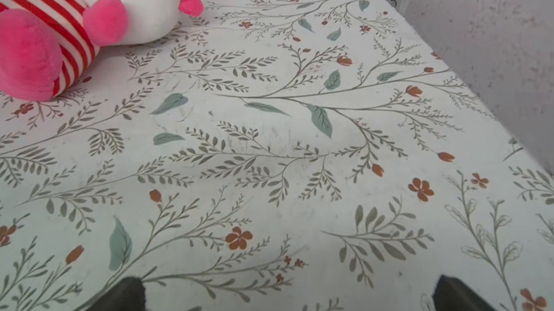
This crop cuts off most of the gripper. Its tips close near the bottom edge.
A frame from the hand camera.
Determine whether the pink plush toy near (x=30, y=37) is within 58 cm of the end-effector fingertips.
Yep.

